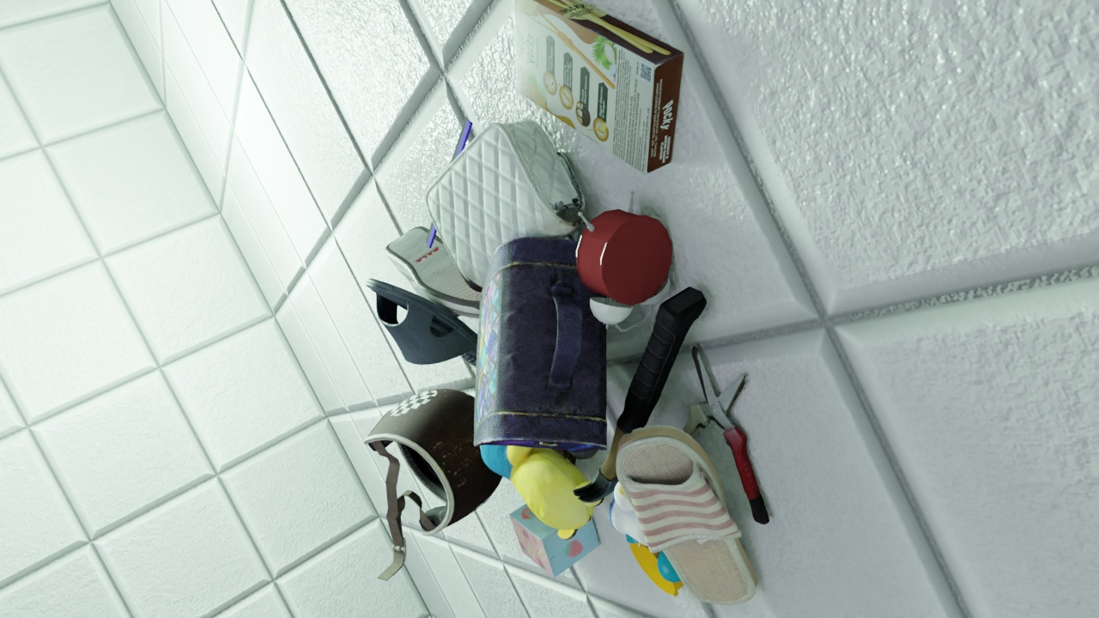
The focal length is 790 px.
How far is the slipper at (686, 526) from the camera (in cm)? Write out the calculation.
Opposite edges: (646, 427), (722, 604)
True size parallel to the image plane ≈ 20.3 cm
Size in the image = √((722 - 646)² + (604 - 427)²) = 193 px
Depth = focal length × true size / size in the image = 790 × 20.3 / 193 = 83.1 cm
